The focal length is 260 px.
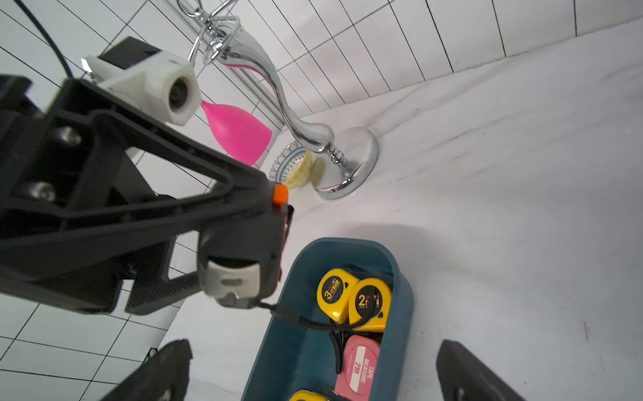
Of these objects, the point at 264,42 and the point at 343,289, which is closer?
the point at 343,289

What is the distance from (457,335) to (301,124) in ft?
1.16

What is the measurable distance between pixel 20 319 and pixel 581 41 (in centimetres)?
103.2

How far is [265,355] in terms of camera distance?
321 millimetres

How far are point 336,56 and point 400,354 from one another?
1.780ft

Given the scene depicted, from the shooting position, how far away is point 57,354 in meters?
0.54

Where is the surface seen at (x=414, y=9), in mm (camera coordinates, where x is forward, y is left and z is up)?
(427, -147, 284)

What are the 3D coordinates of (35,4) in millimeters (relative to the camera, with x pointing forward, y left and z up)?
(506, 569, 364)

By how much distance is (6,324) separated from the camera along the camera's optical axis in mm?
493

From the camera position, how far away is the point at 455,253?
295 mm

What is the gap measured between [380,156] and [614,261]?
1.010ft

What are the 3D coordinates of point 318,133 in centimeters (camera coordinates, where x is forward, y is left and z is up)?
(45.9, 0.6, 10.8)

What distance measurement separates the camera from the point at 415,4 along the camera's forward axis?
421mm

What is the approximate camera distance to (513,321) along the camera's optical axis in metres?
0.23

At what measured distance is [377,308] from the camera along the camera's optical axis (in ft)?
0.96

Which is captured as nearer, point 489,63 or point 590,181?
point 590,181

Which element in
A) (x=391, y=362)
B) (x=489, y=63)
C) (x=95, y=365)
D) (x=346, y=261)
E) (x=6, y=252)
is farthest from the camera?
(x=95, y=365)

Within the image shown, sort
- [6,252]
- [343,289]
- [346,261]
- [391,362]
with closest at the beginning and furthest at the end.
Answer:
[6,252], [391,362], [343,289], [346,261]

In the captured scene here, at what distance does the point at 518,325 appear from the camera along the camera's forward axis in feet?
0.75

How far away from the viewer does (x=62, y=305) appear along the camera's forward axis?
0.11 m

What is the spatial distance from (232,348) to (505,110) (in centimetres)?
55.1

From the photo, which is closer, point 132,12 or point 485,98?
point 485,98

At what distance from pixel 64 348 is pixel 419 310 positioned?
29.60 inches
